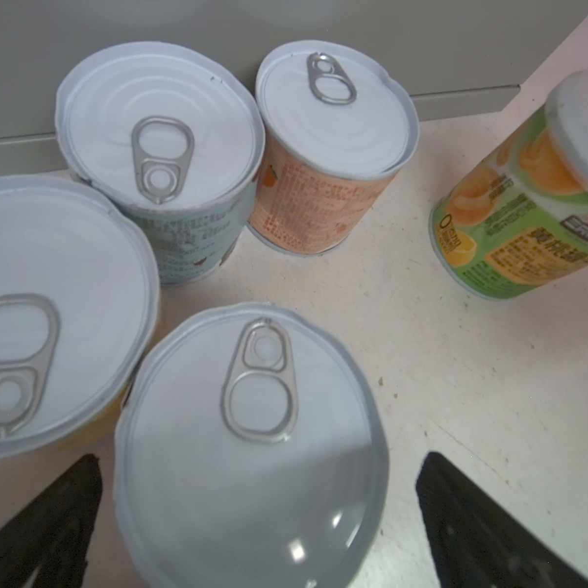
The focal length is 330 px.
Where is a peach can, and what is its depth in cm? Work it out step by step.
Position in the image: (333, 153)
Endpoints: (265, 146), (413, 152)
Apparent size = sqrt((413 - 265)^2 + (152 - 146)^2) = 148 px
Physical size ≈ 6.5 cm
Depth = focal length * physical size / apparent size = 330 * 6.5 / 148 = 14.5 cm
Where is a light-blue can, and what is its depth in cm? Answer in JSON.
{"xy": [159, 153], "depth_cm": 11.7}
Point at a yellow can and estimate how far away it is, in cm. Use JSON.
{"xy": [2, 314], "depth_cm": 8.9}
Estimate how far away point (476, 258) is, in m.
0.18
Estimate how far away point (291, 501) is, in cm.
8.7
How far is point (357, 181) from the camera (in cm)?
13.2
